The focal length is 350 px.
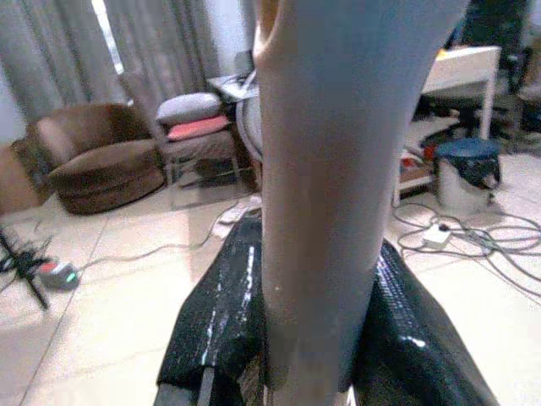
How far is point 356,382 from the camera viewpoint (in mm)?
64

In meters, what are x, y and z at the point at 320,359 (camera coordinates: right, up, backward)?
(0.009, -0.028, -0.063)

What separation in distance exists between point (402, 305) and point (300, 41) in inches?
1.76

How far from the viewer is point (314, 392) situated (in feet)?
0.22

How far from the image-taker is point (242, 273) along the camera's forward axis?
0.208 ft

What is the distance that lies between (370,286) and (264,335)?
2.0cm

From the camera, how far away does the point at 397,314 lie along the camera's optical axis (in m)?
0.06

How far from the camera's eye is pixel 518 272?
3.635 ft

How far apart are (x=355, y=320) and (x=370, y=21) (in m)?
0.05

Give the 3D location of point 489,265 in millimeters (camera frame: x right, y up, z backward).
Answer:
(741, -209, -1158)

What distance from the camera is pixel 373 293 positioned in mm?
60

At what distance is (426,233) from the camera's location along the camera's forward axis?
4.353 feet

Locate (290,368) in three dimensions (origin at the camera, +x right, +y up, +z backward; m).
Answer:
(0.004, -0.032, -0.066)

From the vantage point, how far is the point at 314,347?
0.205 ft

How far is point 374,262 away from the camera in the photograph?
0.06m
